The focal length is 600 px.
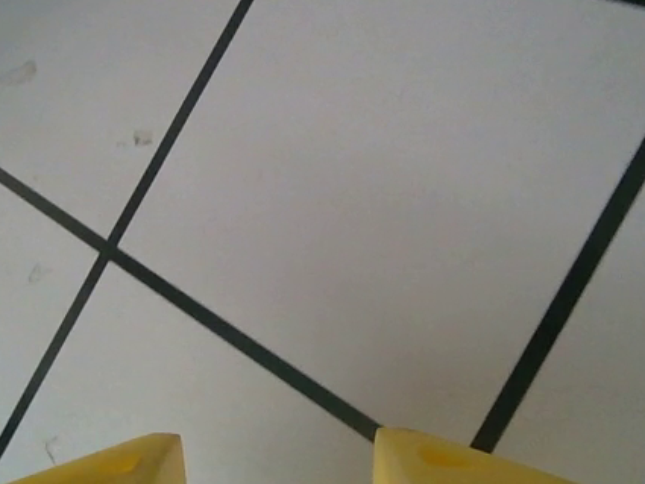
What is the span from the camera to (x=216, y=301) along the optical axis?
5.48 inches

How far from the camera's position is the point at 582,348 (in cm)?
11.3

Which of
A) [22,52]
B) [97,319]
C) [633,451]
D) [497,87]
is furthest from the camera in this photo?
[22,52]

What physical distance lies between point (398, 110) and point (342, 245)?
0.106 feet

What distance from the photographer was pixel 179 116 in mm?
154

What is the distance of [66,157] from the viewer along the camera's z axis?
0.539ft

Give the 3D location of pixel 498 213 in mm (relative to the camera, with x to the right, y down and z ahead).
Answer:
(35, -6, 123)

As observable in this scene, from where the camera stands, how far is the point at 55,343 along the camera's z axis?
0.499 ft

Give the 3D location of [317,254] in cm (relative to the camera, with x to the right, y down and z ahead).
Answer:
(-0.1, 0.3, 13.3)

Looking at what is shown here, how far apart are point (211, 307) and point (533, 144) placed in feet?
0.255

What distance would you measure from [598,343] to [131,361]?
102 mm

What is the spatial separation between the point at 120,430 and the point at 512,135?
0.111 metres

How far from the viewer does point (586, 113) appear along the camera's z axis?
121 millimetres

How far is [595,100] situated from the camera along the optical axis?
12.1 cm

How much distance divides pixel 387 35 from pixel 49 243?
0.104 metres

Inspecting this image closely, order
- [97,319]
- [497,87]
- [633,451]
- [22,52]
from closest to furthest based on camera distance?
1. [633,451]
2. [497,87]
3. [97,319]
4. [22,52]

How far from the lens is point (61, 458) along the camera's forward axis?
0.144 metres

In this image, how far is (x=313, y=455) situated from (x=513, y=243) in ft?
0.193

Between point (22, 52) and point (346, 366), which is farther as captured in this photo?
point (22, 52)

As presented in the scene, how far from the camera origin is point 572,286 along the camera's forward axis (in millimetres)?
116

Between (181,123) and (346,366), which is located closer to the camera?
(346,366)

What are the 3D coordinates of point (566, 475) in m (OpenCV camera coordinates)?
(0.043, 0.041, 0.109)

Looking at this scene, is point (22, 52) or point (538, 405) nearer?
point (538, 405)
